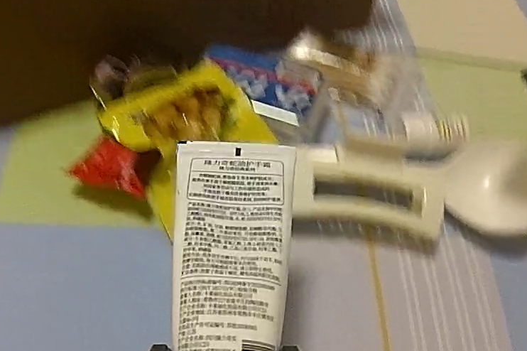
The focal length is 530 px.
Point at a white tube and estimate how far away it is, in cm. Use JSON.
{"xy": [232, 191], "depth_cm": 17.8}
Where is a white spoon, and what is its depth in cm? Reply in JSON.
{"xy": [496, 188], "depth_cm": 29.9}
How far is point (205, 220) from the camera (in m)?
0.173
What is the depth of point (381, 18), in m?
0.418
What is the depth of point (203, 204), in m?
0.176
